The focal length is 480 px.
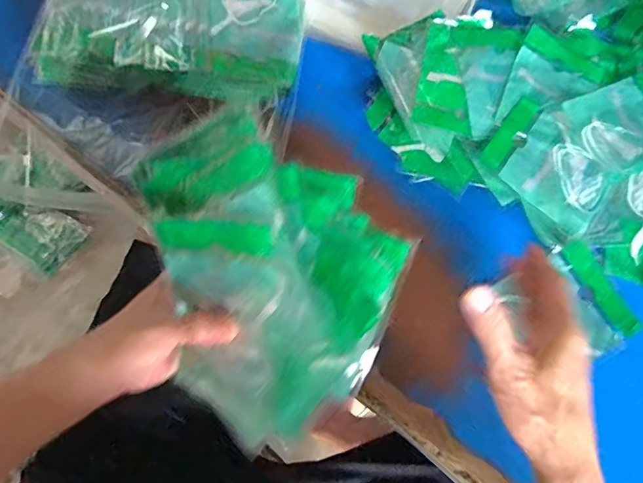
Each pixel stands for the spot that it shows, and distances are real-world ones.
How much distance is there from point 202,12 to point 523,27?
0.35 metres

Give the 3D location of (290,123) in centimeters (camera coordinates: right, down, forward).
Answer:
(-3.2, -12.1, 49.4)

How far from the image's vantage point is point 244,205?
318 millimetres

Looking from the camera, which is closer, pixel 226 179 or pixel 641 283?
pixel 226 179

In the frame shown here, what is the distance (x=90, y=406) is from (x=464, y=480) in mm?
319

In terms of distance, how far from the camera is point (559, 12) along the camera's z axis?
58.8cm

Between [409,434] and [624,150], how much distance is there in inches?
14.60

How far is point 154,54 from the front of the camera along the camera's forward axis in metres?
0.47

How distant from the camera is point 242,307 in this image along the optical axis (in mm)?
333

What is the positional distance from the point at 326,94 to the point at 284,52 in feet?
0.21

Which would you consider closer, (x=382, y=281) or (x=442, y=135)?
(x=382, y=281)

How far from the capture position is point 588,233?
1.571ft

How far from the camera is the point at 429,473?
1.974ft

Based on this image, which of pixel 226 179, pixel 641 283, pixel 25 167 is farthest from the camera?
pixel 25 167

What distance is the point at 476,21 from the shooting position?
529 mm

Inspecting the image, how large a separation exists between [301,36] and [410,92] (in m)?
0.14

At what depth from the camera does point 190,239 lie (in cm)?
34.2

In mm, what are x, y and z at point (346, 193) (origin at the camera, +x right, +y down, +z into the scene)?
(17, -33, 329)

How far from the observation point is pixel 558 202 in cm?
48.3

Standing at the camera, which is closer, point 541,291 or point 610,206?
point 541,291

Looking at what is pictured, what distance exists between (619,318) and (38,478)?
1.944ft

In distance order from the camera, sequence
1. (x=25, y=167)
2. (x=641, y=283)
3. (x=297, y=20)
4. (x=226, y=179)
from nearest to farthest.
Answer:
1. (x=226, y=179)
2. (x=641, y=283)
3. (x=297, y=20)
4. (x=25, y=167)

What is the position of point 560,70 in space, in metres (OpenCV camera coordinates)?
(0.264, -0.189, 0.533)
